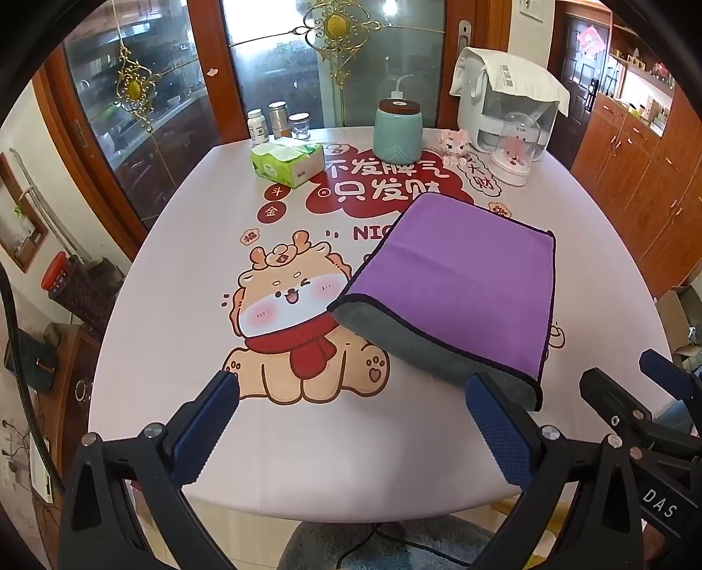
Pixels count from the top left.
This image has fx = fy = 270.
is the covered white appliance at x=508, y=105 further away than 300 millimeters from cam Yes
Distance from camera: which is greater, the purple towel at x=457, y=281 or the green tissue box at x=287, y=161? green tissue box
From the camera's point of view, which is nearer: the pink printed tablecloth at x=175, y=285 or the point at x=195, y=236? pink printed tablecloth at x=175, y=285
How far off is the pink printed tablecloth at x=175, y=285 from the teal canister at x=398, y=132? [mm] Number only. 516
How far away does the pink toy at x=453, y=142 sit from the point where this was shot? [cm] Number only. 50
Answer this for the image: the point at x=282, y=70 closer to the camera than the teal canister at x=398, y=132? No
